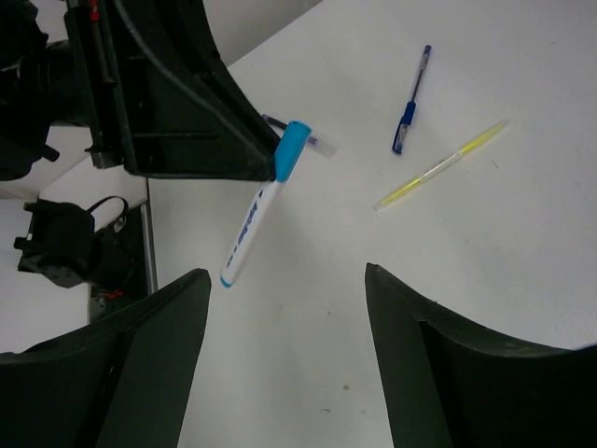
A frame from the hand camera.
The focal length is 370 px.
Is the separation between the yellow pen seen at (479, 140) and the tool tip below 12 cm?
no
